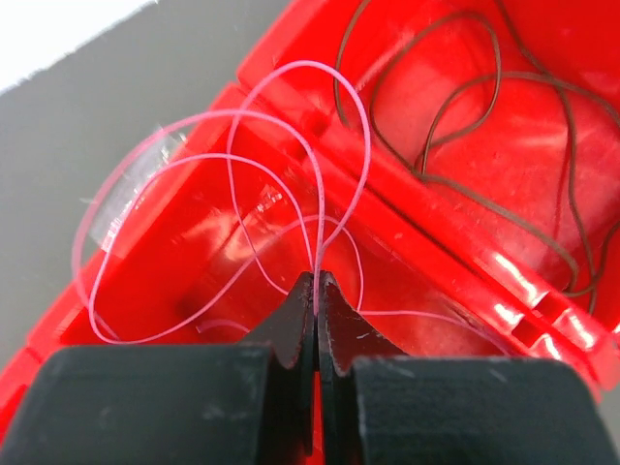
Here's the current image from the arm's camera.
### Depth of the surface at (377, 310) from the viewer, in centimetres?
19.2 cm

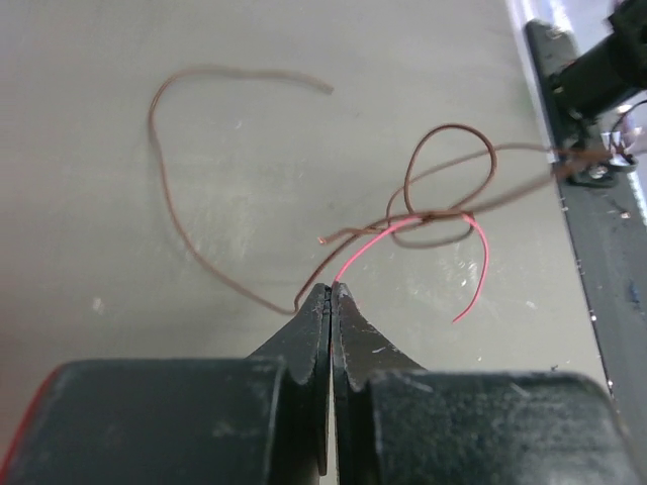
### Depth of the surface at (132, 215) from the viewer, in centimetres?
21.9 cm

